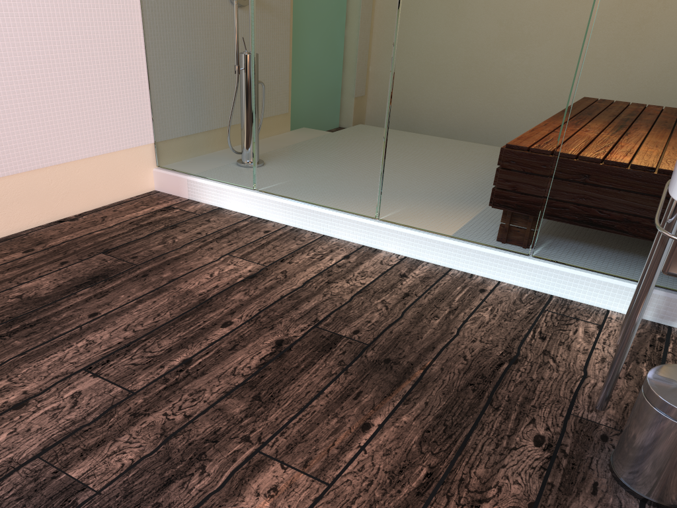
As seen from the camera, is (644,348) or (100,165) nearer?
(644,348)

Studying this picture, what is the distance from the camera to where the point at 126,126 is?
9.70ft

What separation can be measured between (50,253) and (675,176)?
2.26 metres

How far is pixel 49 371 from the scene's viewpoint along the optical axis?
1714 mm

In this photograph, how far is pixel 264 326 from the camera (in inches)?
78.8

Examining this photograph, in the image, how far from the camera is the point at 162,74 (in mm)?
2931

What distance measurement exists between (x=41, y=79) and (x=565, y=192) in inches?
86.7

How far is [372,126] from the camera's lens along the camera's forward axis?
2.46m

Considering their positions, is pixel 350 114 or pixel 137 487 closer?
pixel 137 487

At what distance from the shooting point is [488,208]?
234cm

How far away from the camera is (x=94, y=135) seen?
2.81 meters

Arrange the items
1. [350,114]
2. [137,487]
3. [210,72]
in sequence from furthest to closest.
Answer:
[210,72] → [350,114] → [137,487]

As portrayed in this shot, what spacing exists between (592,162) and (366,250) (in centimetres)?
100

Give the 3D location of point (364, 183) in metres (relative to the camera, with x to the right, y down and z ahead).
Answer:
(0.12, -0.41, 2.59)

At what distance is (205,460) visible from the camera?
4.72 ft

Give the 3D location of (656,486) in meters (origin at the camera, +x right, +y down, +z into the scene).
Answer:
(0.74, 0.48, 1.36)

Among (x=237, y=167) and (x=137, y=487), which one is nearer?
(x=137, y=487)

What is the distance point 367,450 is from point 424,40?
60.8 inches

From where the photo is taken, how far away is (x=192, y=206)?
3042 millimetres

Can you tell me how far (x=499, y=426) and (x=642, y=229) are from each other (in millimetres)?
987

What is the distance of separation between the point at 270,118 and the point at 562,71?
129 cm

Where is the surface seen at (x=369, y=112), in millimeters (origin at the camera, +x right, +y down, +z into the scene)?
(131, -689, 2442)

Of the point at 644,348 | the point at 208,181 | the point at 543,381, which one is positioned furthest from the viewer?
the point at 208,181
